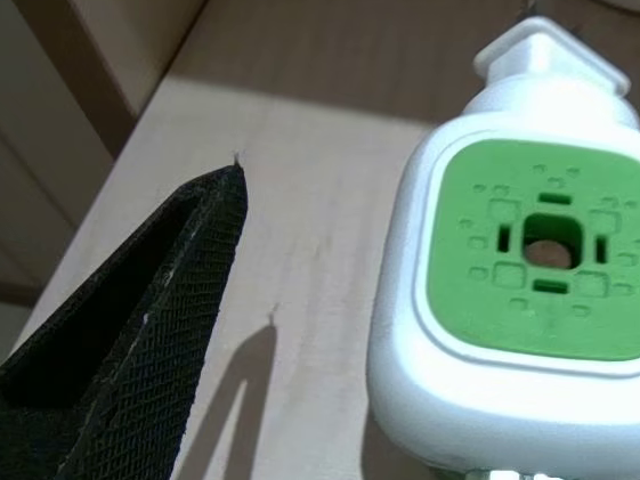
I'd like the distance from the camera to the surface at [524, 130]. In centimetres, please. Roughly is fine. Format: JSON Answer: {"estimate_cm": 12}
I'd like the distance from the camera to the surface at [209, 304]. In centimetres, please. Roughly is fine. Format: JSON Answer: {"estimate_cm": 11}
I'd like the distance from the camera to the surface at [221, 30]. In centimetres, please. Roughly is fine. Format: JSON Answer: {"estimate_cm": 25}
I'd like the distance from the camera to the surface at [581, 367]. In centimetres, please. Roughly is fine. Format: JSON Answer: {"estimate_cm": 10}
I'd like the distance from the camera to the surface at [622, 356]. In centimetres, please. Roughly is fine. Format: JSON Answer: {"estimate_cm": 10}
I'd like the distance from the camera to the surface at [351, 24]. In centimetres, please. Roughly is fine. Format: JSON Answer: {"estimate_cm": 25}
